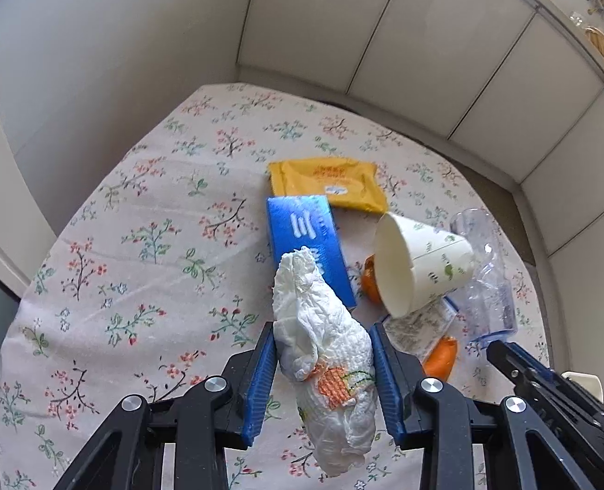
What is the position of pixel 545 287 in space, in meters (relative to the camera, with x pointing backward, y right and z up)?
(-0.713, 0.829, -0.134)

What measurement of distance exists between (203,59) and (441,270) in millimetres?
750

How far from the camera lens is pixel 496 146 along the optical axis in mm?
847

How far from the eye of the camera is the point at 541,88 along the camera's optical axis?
1.947 feet

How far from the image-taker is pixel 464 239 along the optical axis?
23.2 cm

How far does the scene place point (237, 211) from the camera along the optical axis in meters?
0.274

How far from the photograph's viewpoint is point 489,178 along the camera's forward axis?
974 millimetres

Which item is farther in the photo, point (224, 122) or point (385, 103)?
point (385, 103)

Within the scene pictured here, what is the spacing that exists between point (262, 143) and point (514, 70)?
0.879 m

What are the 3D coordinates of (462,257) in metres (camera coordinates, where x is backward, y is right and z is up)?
(-0.220, 0.137, -0.010)

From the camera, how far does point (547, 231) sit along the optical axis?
0.736 meters

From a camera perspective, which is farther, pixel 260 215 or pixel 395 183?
pixel 395 183

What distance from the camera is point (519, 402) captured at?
5.5 centimetres

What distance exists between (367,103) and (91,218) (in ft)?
2.990

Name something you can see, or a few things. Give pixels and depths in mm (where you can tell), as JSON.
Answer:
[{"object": "blue box", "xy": [307, 241]}, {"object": "floral tablecloth", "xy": [140, 260], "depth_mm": 223}, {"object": "tipped paper cup", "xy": [419, 269], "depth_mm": 202}, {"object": "crumpled white tissue", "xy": [326, 353], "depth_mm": 98}, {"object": "yellow packet", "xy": [326, 181], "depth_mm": 297}]

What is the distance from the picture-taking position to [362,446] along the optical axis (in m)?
0.084

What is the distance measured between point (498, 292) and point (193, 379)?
0.294 m

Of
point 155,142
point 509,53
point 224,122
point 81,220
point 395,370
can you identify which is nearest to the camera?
point 395,370
